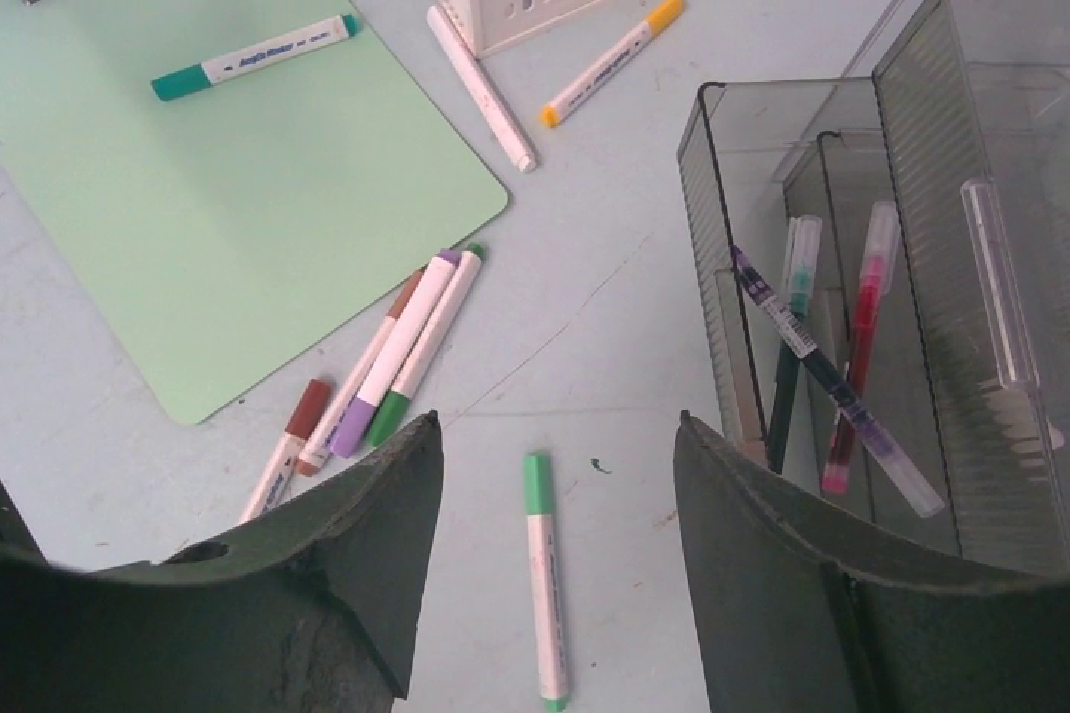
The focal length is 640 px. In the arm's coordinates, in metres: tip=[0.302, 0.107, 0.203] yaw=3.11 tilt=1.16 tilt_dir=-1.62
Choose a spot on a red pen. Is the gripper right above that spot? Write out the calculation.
Red pen: at (880, 278)
Going straight down, the gripper lands at: (543, 484)
Offset right in the picture ≈ 0.154 m
Offset up in the picture ≈ 0.091 m
Picture right, in the arm's axes = (cos(yaw), sin(yaw)) = (cos(3.11), sin(3.11)) = (-1.000, 0.032)
Picture up, in the arm's axes = (-sin(yaw), cos(yaw)) = (-0.032, -1.000)
Move = offset right × picture right + offset up × picture up = 0.154 × (-1.000, 0.032) + 0.091 × (-0.032, -1.000) = (-0.157, -0.086) m
Goal = tip + move = (0.302, 0.107) + (-0.157, -0.086) = (0.145, 0.021) m
Length of the move = √((-0.157)² + (-0.086)²) = 0.179 m
Lined up (within 0.02 m)? 0.179 ≥ 0.02, so no
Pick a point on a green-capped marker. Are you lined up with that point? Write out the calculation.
Green-capped marker: at (385, 415)
Going straight down, the gripper lands at: (543, 484)
Offset right in the picture ≈ -0.082 m
Offset up in the picture ≈ 0.034 m
Picture right, in the arm's axes = (cos(yaw), sin(yaw)) = (cos(3.11), sin(3.11)) = (-1.000, 0.032)
Picture up, in the arm's axes = (-sin(yaw), cos(yaw)) = (-0.032, -1.000)
Move = offset right × picture right + offset up × picture up = -0.082 × (-1.000, 0.032) + 0.034 × (-0.032, -1.000) = (0.081, -0.037) m
Goal = tip + move = (0.302, 0.107) + (0.081, -0.037) = (0.383, 0.070) m
Length of the move = √(0.081² + (-0.037)²) = 0.089 m
Lined up (within 0.02 m)? 0.089 ≥ 0.02, so no
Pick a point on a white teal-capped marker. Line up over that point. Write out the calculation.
White teal-capped marker: at (329, 30)
Going straight down, the gripper lands at: (543, 484)
Offset right in the picture ≈ -0.132 m
Offset up in the picture ≈ 0.267 m
Picture right, in the arm's axes = (cos(yaw), sin(yaw)) = (cos(3.11), sin(3.11)) = (-1.000, 0.032)
Picture up, in the arm's axes = (-sin(yaw), cos(yaw)) = (-0.032, -1.000)
Move = offset right × picture right + offset up × picture up = -0.132 × (-1.000, 0.032) + 0.267 × (-0.032, -1.000) = (0.123, -0.271) m
Goal = tip + move = (0.302, 0.107) + (0.123, -0.271) = (0.425, -0.164) m
Length of the move = √(0.123² + (-0.271)²) = 0.298 m
Already lined up (within 0.02 m)? 0.298 ≥ 0.02, so no
